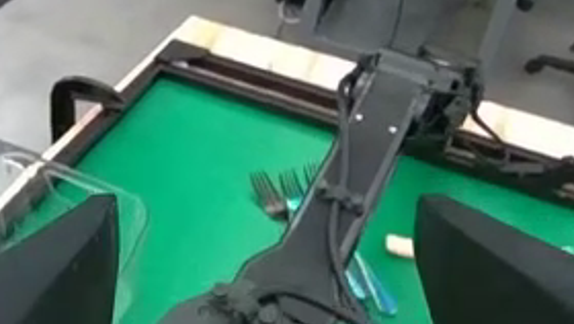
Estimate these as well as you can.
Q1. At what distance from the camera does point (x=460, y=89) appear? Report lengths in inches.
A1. 20.0 in

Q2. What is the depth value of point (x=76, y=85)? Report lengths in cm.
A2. 80.2 cm

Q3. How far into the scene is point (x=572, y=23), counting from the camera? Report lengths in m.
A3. 3.200 m

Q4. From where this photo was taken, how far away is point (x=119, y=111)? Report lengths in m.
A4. 0.827 m

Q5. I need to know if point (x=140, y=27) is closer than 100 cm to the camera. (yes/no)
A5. no

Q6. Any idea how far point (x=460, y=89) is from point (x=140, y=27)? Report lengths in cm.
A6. 227.5 cm

